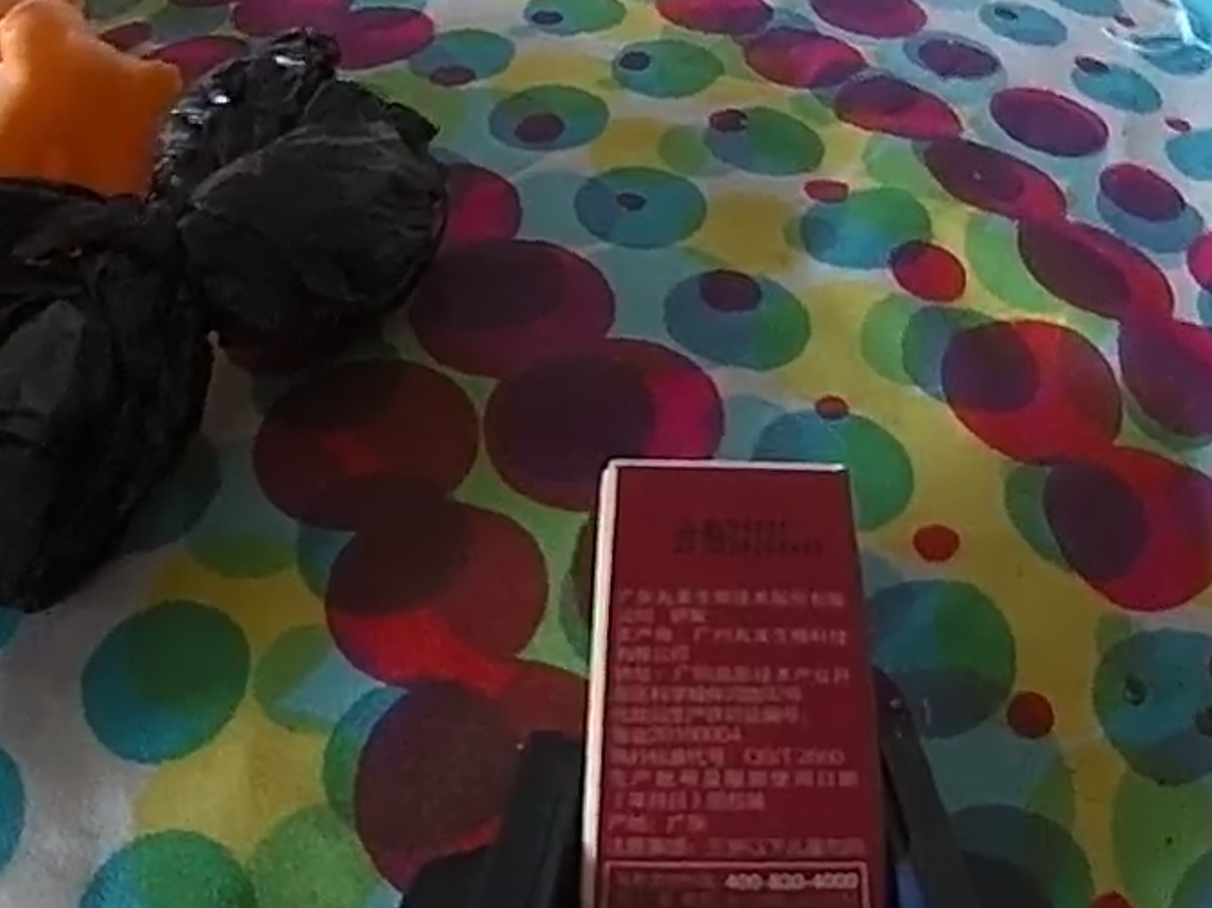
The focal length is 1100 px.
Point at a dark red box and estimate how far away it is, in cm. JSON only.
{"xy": [731, 704], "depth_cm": 10.2}
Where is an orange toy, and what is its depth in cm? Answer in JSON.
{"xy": [2, 79], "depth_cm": 14.4}
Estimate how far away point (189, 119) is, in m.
0.150
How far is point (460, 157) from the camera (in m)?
0.209
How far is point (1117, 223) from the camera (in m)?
0.215
